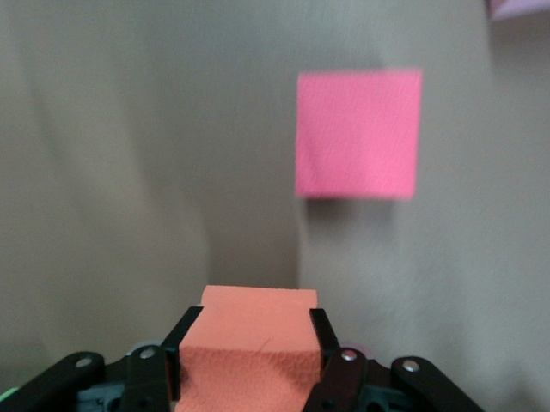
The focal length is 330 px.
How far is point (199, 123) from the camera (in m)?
0.24
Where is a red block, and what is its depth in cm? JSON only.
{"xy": [358, 133], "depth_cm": 16.3}
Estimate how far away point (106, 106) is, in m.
0.25
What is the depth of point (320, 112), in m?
0.17
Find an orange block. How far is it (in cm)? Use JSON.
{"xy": [249, 352], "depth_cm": 12.0}
